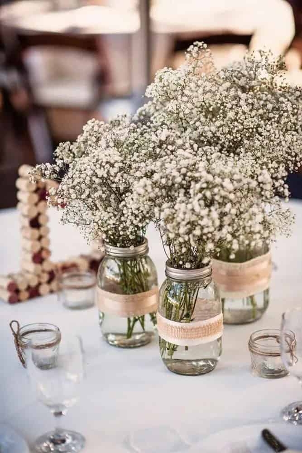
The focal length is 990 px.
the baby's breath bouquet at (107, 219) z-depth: 151 centimeters
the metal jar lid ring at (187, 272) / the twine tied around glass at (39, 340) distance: 24 centimeters
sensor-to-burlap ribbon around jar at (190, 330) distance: 149 centimeters
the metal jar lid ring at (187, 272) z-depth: 148 centimeters
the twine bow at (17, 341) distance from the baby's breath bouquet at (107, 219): 24 centimeters
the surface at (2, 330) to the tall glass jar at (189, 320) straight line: 38 centimeters
